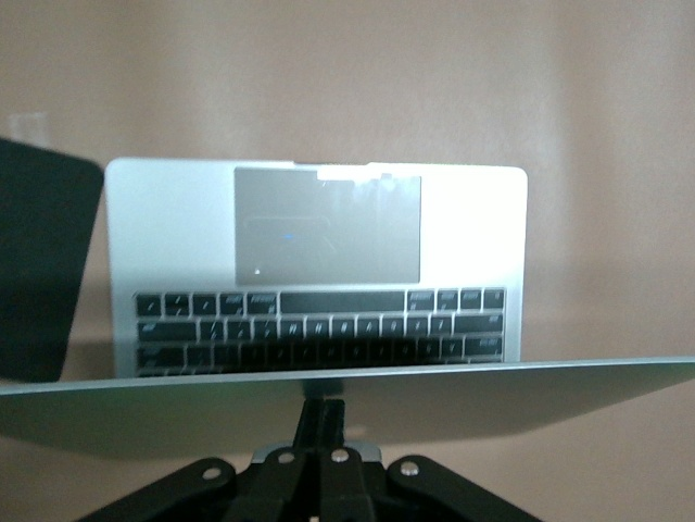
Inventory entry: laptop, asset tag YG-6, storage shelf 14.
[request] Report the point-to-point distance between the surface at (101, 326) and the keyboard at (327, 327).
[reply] Around 0.159 m, point to point.
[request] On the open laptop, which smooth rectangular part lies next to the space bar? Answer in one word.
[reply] Trackpad
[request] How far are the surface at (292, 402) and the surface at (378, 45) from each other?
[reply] About 0.257 m apart.
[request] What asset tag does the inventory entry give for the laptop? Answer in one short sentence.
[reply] The laptop's asset tag is YG-6.
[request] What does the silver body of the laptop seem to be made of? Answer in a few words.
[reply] Smooth, silvery metal
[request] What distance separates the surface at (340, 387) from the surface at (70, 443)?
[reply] Roughly 0.207 m in a straight line.
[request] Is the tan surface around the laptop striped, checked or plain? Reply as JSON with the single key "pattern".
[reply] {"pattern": "plain"}
